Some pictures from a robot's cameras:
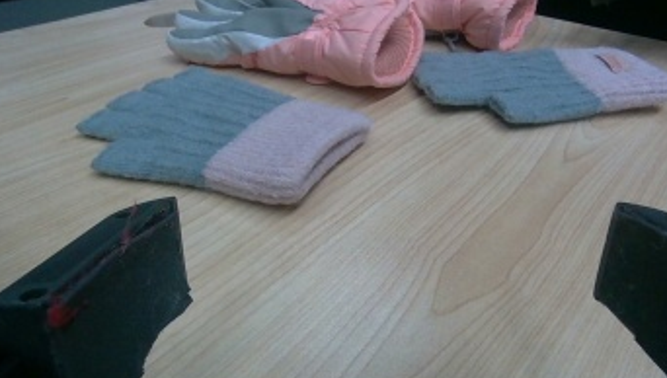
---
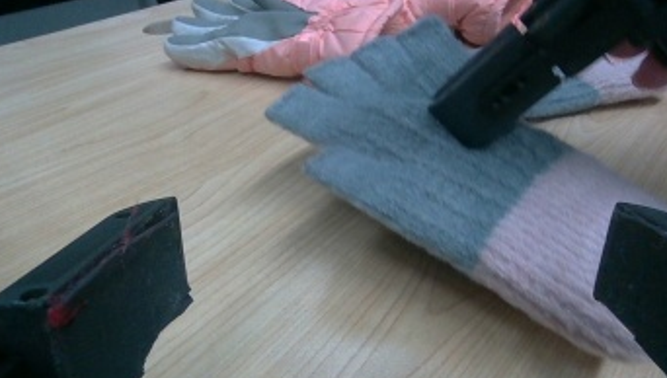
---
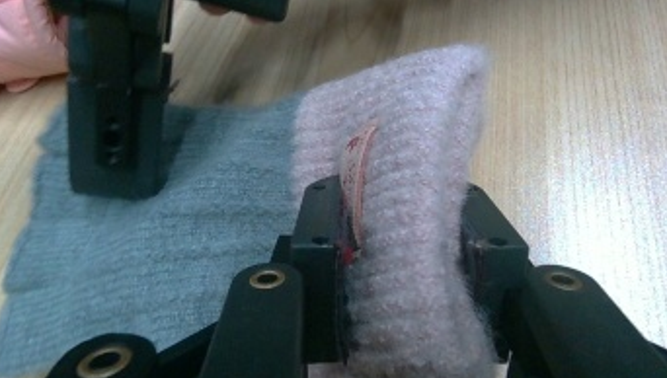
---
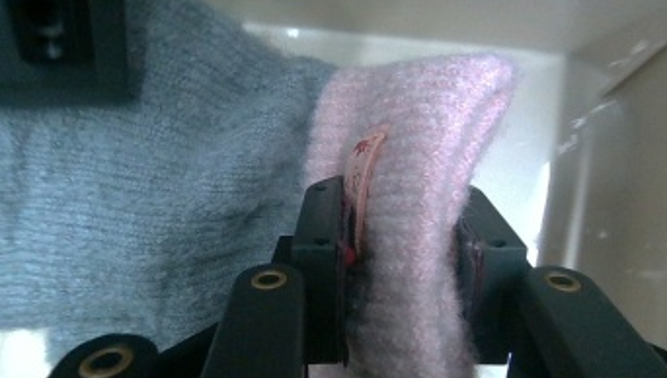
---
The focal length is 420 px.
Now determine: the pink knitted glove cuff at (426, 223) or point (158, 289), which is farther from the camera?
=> Point (158, 289).
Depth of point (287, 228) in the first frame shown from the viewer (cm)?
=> Approximately 18.6 centimeters.
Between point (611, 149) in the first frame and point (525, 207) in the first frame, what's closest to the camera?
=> Point (525, 207) in the first frame.
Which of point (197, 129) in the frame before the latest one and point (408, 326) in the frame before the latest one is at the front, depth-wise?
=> Point (408, 326) in the frame before the latest one.
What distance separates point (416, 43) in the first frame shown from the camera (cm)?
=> Approximately 30.7 centimeters.
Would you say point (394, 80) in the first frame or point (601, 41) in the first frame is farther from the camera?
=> Point (601, 41) in the first frame.
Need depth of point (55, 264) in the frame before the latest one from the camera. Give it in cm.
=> Approximately 13.9 centimeters.
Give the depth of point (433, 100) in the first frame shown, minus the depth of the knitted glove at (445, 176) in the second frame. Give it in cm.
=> 11.2 centimeters.
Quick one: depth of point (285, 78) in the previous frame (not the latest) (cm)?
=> Approximately 17.5 centimeters.
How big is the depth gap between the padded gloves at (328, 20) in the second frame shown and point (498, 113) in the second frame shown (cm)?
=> Approximately 14.2 centimeters.
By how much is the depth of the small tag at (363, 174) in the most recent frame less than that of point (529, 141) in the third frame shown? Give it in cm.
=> 3.4 centimeters.
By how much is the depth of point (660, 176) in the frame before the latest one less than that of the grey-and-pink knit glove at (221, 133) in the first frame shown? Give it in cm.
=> 11.7 centimeters.
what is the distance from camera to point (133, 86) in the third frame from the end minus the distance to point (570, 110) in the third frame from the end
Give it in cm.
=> Approximately 7.3 centimeters.
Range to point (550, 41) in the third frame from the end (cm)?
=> Approximately 11.9 centimeters.
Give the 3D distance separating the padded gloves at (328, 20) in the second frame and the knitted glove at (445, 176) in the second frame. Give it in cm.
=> Approximately 18.0 centimeters.
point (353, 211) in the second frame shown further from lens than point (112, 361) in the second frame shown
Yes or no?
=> Yes.
